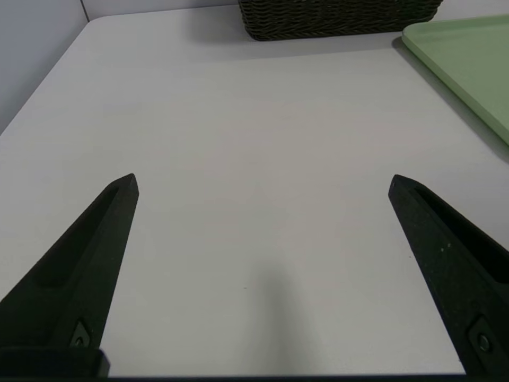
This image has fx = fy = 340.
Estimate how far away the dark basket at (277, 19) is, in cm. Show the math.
Physical size ≈ 22.9 cm
Edge pixels: (243, 20), (428, 20)
Size in the image = 428 − 243 = 185 px
Depth = focal length × physical size / size in the image = 340 × 22.9 / 185 = 42.1 cm
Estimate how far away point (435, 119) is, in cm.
29.5
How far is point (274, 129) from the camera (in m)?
0.303
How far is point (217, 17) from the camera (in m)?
0.515
